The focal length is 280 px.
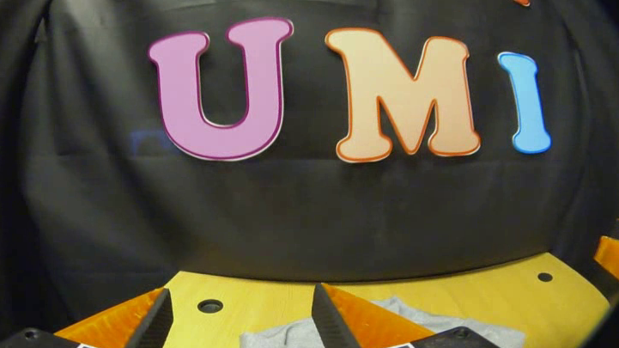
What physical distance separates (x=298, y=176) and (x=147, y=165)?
0.324 meters

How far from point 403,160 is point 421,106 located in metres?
0.131

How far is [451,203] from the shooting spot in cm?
55.5

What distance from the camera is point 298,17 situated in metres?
0.481

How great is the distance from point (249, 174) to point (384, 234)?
1.041 ft

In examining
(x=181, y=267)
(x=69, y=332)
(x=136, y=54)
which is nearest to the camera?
(x=69, y=332)

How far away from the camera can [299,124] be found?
51.2 cm

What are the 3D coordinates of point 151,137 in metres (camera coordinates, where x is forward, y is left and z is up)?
(0.501, 0.327, 0.087)

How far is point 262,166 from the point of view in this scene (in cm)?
52.6

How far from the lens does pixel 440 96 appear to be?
0.515 meters

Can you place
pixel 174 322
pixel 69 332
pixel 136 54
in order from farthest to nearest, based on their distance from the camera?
pixel 136 54, pixel 174 322, pixel 69 332

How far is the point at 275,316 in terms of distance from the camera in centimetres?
45.0

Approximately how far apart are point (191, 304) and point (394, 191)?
0.490m

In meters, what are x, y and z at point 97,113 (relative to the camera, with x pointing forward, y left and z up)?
(0.470, 0.469, 0.159)

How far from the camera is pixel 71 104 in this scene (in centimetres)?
44.6

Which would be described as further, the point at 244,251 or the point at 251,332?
the point at 244,251

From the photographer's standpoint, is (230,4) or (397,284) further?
(397,284)

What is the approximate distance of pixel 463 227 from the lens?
55.2cm

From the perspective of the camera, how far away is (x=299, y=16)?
481mm

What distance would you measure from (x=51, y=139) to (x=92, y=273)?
16.12 inches

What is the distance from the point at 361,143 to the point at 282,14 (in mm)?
338

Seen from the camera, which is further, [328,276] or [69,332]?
[328,276]

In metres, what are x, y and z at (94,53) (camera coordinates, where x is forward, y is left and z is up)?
(0.437, 0.484, 0.331)
